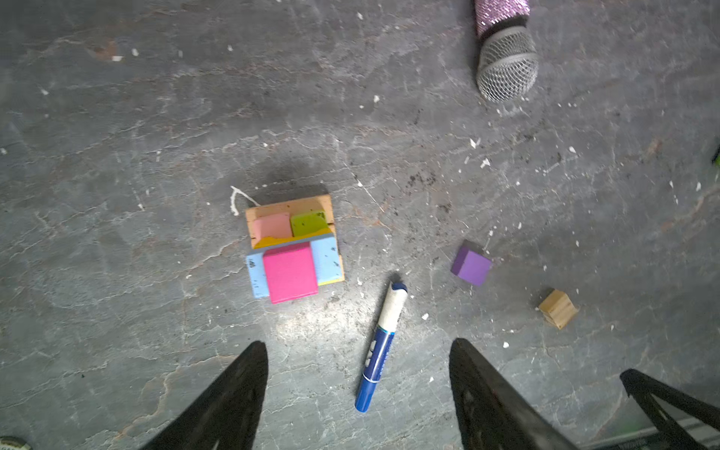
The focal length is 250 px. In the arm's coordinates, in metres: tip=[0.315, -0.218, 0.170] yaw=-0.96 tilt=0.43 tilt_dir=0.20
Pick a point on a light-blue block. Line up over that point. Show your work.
Light-blue block: pixel (323, 244)
Where the gripper would land: (334, 280)
Error right in the image ≈ -0.008 m
Error up in the image ≈ 0.025 m
Image right, in the arm's axes = (cos(yaw), sin(yaw)) = (cos(-0.96), sin(-0.96)) = (0.574, -0.819)
Image up, in the arm's axes = (-sin(yaw), cos(yaw)) = (0.819, 0.574)
Move = error right × image right + error up × image up = -0.008 × (0.574, -0.819) + 0.025 × (0.819, 0.574) = (0.016, 0.021) m
Target = tip + move = (0.315, -0.218) + (0.016, 0.021) = (0.331, -0.197) m
Distance to move = √(0.016² + 0.021²) = 0.026 m
Already lined up (within 0.02 m)? 0.026 ≥ 0.02, so no
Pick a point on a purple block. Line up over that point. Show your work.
Purple block: pixel (471, 266)
Where the gripper would land: (334, 280)
Error right in the image ≈ 0.148 m
Error up in the image ≈ -0.013 m (as if seen from straight overhead; perspective puts the point's pixel above the landing spot)
Image right, in the arm's axes = (cos(yaw), sin(yaw)) = (cos(-0.96), sin(-0.96)) = (0.574, -0.819)
Image up, in the arm's axes = (-sin(yaw), cos(yaw)) = (0.819, 0.574)
Move = error right × image right + error up × image up = 0.148 × (0.574, -0.819) + (-0.013) × (0.819, 0.574) = (0.074, -0.129) m
Target = tip + move = (0.315, -0.218) + (0.074, -0.129) = (0.389, -0.347) m
Distance to move = √(0.074² + (-0.129)²) = 0.149 m
Already lined up (within 0.02 m)? 0.149 ≥ 0.02, so no
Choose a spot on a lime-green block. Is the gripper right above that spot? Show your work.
Lime-green block: pixel (306, 222)
Where the gripper would land: (334, 280)
Error right in the image ≈ -0.020 m
Error up in the image ≈ 0.035 m
Image right, in the arm's axes = (cos(yaw), sin(yaw)) = (cos(-0.96), sin(-0.96)) = (0.574, -0.819)
Image up, in the arm's axes = (-sin(yaw), cos(yaw)) = (0.819, 0.574)
Move = error right × image right + error up × image up = -0.020 × (0.574, -0.819) + 0.035 × (0.819, 0.574) = (0.017, 0.036) m
Target = tip + move = (0.315, -0.218) + (0.017, 0.036) = (0.332, -0.182) m
Distance to move = √(0.017² + 0.036²) = 0.040 m
Lined up (within 0.02 m)? 0.040 ≥ 0.02, so no
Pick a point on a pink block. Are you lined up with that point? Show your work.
Pink block: pixel (288, 263)
Where the gripper would land: (334, 280)
Error right in the image ≈ -0.030 m
Error up in the image ≈ 0.018 m
Image right, in the arm's axes = (cos(yaw), sin(yaw)) = (cos(-0.96), sin(-0.96)) = (0.574, -0.819)
Image up, in the arm's axes = (-sin(yaw), cos(yaw)) = (0.819, 0.574)
Move = error right × image right + error up × image up = -0.030 × (0.574, -0.819) + 0.018 × (0.819, 0.574) = (-0.002, 0.035) m
Target = tip + move = (0.315, -0.218) + (-0.002, 0.035) = (0.313, -0.183) m
Distance to move = √((-0.002)² + 0.035²) = 0.035 m
Lined up (within 0.02 m)? 0.035 ≥ 0.02, so no
